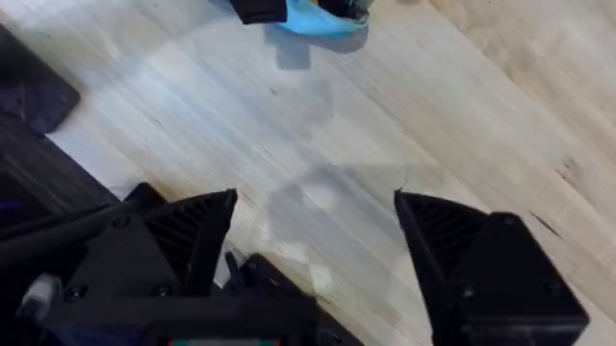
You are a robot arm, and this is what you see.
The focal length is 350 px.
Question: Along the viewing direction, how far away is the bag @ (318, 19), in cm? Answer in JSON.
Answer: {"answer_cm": 35.5}

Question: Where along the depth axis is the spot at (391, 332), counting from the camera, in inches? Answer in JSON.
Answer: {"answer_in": 18.4}

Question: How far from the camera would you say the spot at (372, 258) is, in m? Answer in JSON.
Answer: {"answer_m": 0.460}

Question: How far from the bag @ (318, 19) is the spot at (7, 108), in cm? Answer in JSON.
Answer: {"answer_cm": 40.6}

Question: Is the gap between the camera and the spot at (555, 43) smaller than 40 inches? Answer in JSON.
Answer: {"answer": true}

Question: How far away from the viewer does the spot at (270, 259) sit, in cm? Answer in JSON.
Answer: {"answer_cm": 46.2}

